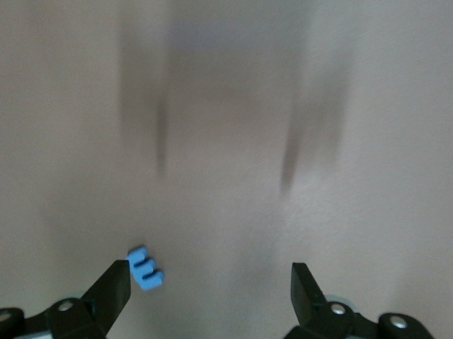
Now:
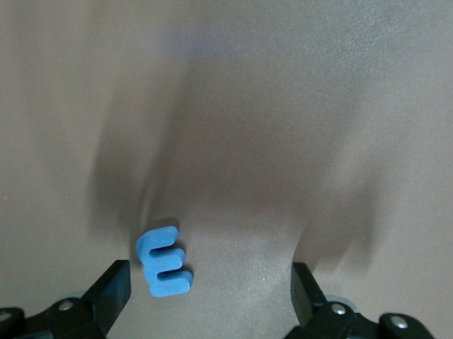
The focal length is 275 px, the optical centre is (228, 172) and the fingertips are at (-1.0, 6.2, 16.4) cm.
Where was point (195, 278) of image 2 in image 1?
[165, 275]
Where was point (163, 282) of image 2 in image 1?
[145, 281]
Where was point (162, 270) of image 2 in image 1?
[143, 275]
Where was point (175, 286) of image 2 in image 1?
[152, 282]
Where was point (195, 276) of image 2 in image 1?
[166, 273]
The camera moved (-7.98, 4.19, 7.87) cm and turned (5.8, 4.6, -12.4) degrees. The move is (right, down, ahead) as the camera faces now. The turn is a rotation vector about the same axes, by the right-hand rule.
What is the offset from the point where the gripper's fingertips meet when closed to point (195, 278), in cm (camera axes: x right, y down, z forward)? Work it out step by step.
Match in image 1: (165, 275)
Lens distortion: small
Without the rotation = (165, 275) rotated by (-5.8, -4.6, 12.4) degrees = (113, 291)
Shift in x = 113 - 195 = -82 px
Pixels from centre = 113 - 228 = -115 px
Depth = (focal length * move right - pixels from centre * move ahead) / shift = (275 * (-7.98) - (-115) * 7.87) / (-82) = (-2194.5 - (-905.05)) / (-82) = -1289.45 / (-82) = 15.7 cm
Right of the camera = (x - centre x) * depth / focal length = (195 - 228) * 15.7 / 275 = -1.9 cm
Down from the camera = (y - centre y) * depth / focal length = (278 - 172) * 15.7 / 275 = 6.1 cm
From the fingertips = (right, down, depth) - fingertips = (-1.9, 6.1, 15.7) - (-1.0, 6.2, 16.4) = (-0.9, -0.1, -0.7) cm
Between the fingers? yes
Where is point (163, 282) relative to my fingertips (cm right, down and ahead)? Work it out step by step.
Match in image 1: (145, 281)
Lens distortion: small
Without the rotation = (145, 281) rotated by (-5.8, -4.6, 12.4) degrees = (89, 294)
Shift in x = 89 - 163 = -74 px
Pixels from centre = 89 - 228 = -139 px
Depth = (focal length * move right - pixels from centre * move ahead) / shift = (275 * (-7.98) - (-139) * 7.87) / (-74) = (-2194.5 - (-1093.93)) / (-74) = -1100.57 / (-74) = 14.9 cm
Right of the camera = (x - centre x) * depth / focal length = (163 - 228) * 14.9 / 275 = -3.5 cm
Down from the camera = (y - centre y) * depth / focal length = (282 - 172) * 14.9 / 275 = 6.0 cm
From the fingertips = (right, down, depth) - fingertips = (-3.5, 6.0, 14.9) - (-1.0, 6.2, 16.4) = (-2.5, -0.2, -1.5) cm
Between the fingers? maybe
